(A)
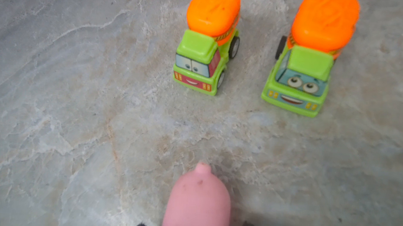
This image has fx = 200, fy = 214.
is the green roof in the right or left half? right
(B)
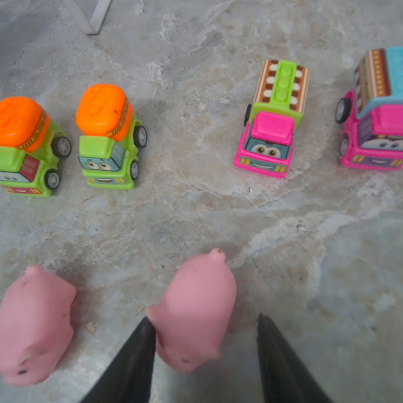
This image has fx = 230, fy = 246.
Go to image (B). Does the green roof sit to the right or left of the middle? left
